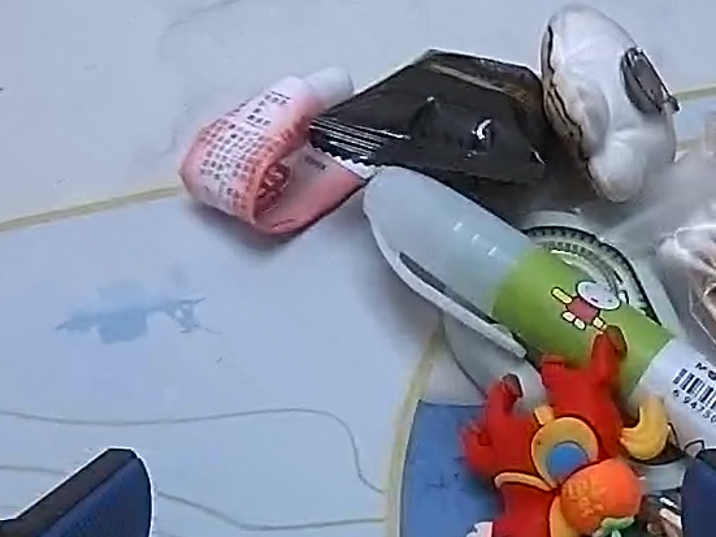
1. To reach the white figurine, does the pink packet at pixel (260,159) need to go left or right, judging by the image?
Right
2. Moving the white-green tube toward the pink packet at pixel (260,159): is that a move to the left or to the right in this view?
Left
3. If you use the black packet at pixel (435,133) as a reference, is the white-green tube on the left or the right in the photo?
Right
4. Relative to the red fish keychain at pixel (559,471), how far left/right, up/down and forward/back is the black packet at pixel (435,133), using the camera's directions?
Left 0.9 inches / up 2.7 inches / forward 1.9 inches
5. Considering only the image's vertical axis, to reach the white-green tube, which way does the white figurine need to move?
Down
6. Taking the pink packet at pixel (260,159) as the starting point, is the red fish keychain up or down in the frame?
Down
